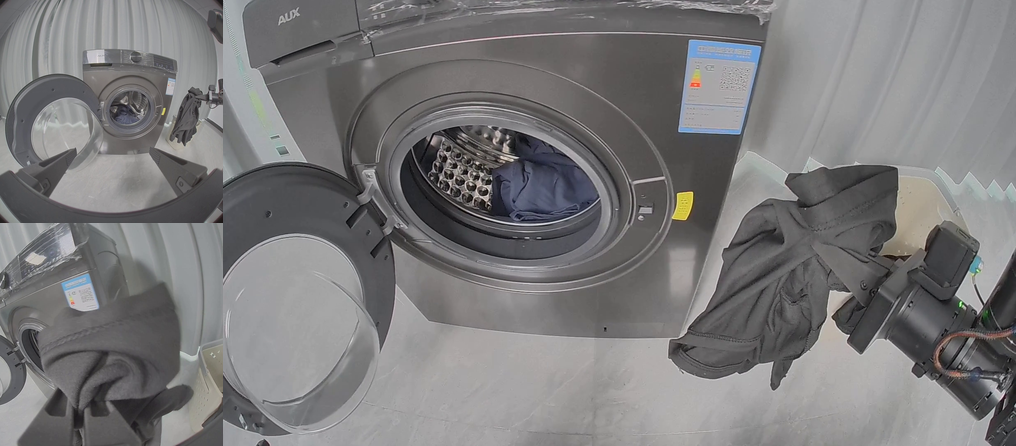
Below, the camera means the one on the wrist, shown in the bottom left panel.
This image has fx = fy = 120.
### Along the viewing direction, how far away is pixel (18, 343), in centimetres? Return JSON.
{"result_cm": 44.2}

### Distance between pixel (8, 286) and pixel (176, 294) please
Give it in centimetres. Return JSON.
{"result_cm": 86.6}

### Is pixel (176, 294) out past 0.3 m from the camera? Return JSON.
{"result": true}

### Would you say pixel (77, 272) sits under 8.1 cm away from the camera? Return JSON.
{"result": false}

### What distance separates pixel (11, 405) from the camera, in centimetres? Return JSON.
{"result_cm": 64.5}

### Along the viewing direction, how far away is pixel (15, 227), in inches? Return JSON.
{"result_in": 18.7}

